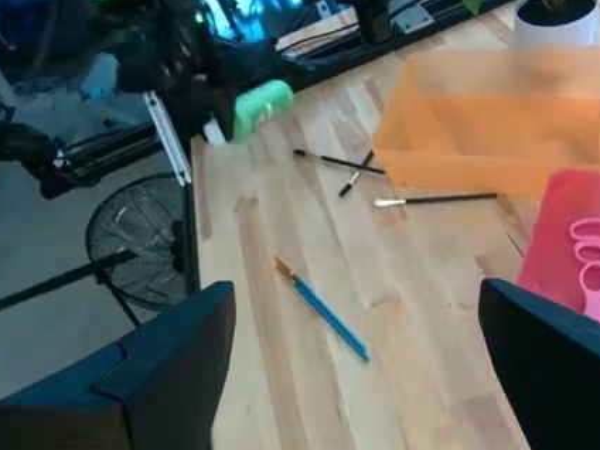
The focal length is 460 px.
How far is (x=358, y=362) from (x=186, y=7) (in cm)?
39.3

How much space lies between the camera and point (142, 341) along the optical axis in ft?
0.247

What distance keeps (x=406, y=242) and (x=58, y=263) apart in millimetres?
1951

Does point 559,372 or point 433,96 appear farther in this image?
point 433,96

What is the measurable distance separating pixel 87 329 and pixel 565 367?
1947mm

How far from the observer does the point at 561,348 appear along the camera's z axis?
0.075 metres

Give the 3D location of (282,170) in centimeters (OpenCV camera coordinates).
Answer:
(-2.5, -7.9, 67.2)

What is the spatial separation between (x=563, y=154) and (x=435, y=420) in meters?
0.340

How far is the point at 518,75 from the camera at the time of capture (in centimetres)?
59.3

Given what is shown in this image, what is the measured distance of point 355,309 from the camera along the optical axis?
49.9 centimetres

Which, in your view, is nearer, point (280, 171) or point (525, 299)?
point (525, 299)

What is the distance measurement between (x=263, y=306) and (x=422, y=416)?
0.216m

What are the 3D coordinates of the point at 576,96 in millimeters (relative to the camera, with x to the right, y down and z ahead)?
(350, -162, 566)

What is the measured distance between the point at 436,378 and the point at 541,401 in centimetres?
37.2

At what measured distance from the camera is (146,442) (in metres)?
0.064

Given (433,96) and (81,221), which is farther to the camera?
(81,221)

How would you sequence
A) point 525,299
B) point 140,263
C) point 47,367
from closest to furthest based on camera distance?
1. point 525,299
2. point 140,263
3. point 47,367

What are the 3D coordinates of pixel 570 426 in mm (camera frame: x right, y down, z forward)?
(45, 33, 74)

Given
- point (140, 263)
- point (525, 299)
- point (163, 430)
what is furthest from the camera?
point (140, 263)

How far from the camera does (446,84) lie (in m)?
0.637

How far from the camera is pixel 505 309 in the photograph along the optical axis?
94 millimetres

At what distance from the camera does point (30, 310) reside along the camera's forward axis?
1962 mm

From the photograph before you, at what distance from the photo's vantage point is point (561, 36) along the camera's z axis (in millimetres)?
540
